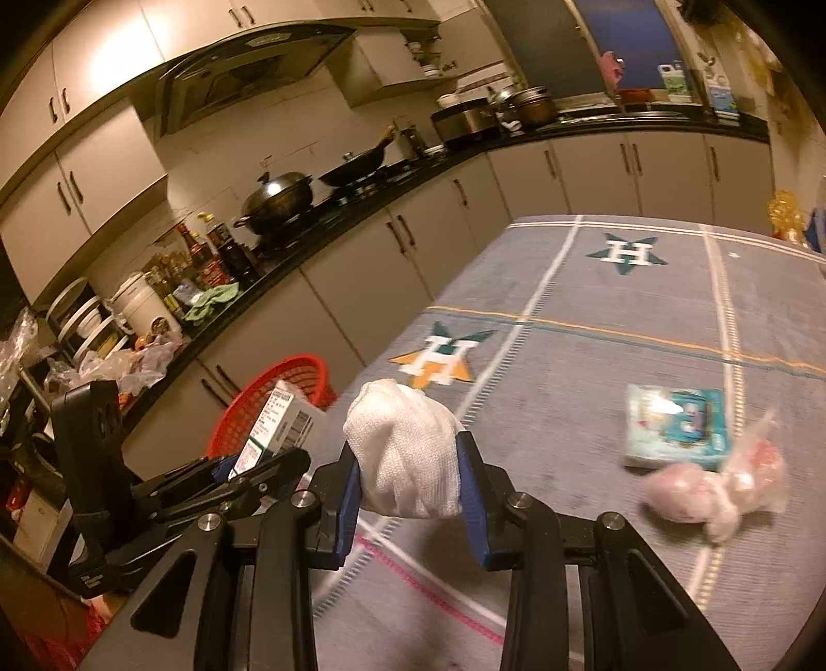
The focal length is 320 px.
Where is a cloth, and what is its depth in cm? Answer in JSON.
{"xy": [400, 434], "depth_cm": 11.4}
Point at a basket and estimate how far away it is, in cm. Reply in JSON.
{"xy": [305, 371], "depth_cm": 44.8}
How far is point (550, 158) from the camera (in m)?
1.138
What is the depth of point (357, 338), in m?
1.053
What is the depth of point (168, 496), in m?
0.153
